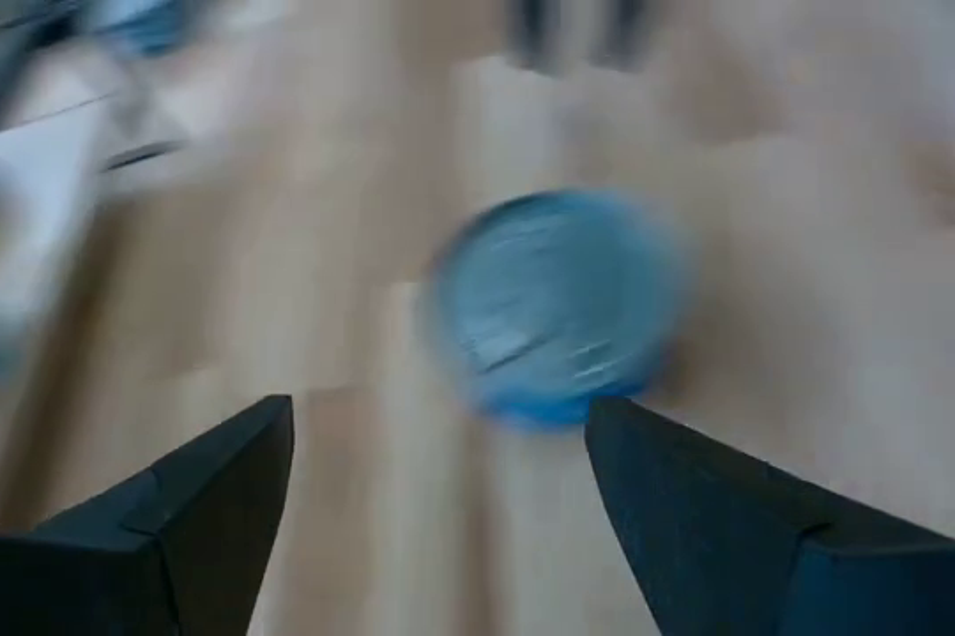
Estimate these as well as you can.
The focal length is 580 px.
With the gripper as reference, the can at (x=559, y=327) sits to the right.
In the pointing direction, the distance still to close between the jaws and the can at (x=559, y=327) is 0.08 metres.
